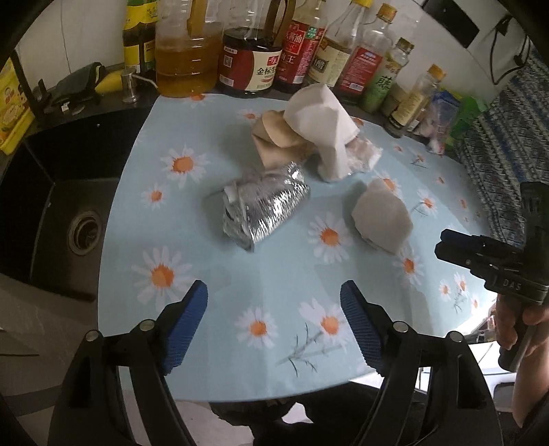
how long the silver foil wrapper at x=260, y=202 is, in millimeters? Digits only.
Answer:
96
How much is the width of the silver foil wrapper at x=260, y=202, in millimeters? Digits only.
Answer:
53
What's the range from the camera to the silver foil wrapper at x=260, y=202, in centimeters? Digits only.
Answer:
17.4
